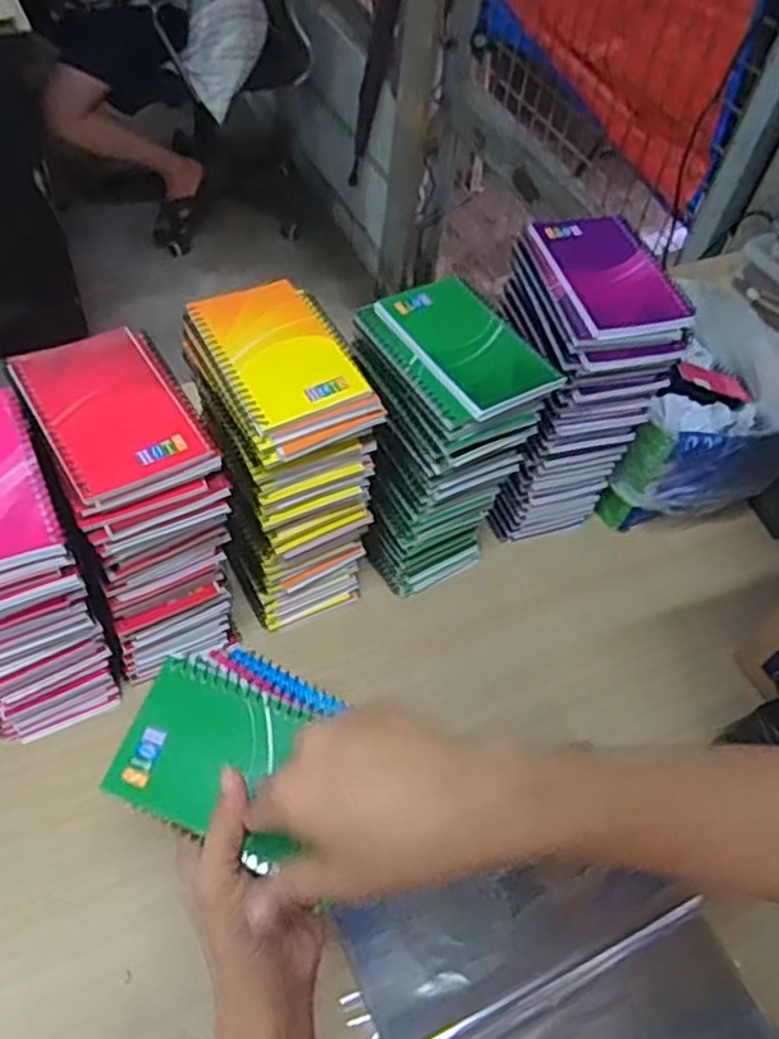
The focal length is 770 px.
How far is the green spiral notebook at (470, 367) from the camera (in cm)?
56.0
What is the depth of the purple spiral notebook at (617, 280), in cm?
58.7
